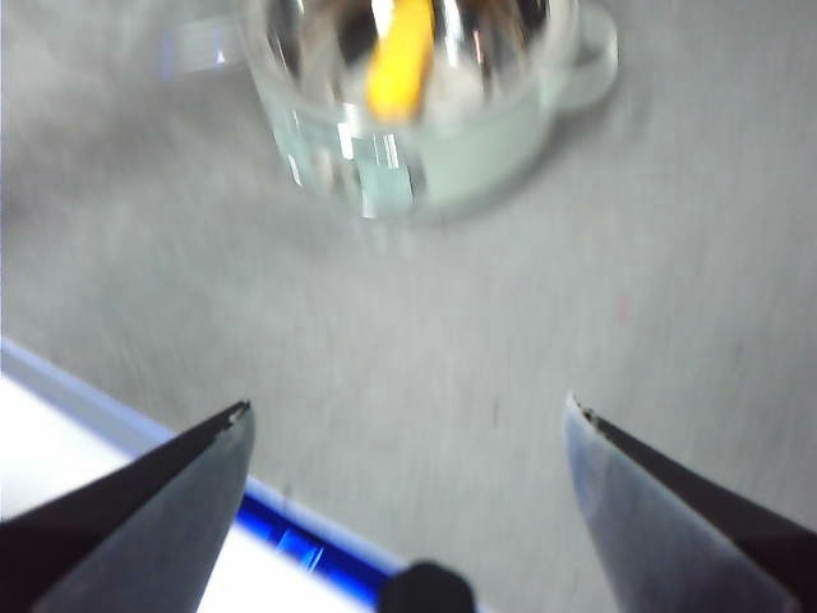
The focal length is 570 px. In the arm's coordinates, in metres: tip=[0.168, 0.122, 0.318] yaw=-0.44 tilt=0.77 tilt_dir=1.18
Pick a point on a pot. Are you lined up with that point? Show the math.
Pot: at (487, 141)
Going straight down, the gripper lands at: (433, 515)
Offset right in the image ≈ 0.036 m
Offset up in the image ≈ 0.233 m
Image right, in the arm's axes = (cos(yaw), sin(yaw)) = (cos(-0.44), sin(-0.44)) = (0.905, -0.426)
Image up, in the arm's axes = (-sin(yaw), cos(yaw)) = (0.426, 0.905)
Move = offset right · image right + offset up · image up = 0.036 · (0.905, -0.426) + 0.233 · (0.426, 0.905) = (0.132, 0.196) m
Goal = tip + move = (0.168, 0.122) + (0.132, 0.196) = (0.300, 0.318) m
Length of the move = √(0.132² + 0.196²) = 0.236 m
Lined up (within 0.02 m)? 0.236 ≥ 0.02, so no
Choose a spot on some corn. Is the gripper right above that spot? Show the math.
Corn: at (401, 52)
Going straight down, the gripper lands at: (433, 515)
Offset right in the image ≈ -0.025 m
Offset up in the image ≈ 0.340 m
Image right, in the arm's axes = (cos(yaw), sin(yaw)) = (cos(-0.44), sin(-0.44)) = (0.905, -0.426)
Image up, in the arm's axes = (-sin(yaw), cos(yaw)) = (0.426, 0.905)
Move = offset right · image right + offset up · image up = -0.025 · (0.905, -0.426) + 0.340 · (0.426, 0.905) = (0.122, 0.318) m
Goal = tip + move = (0.168, 0.122) + (0.122, 0.318) = (0.290, 0.440) m
Length of the move = √(0.122² + 0.318²) = 0.341 m
Lined up (within 0.02 m)? 0.341 ≥ 0.02, so no
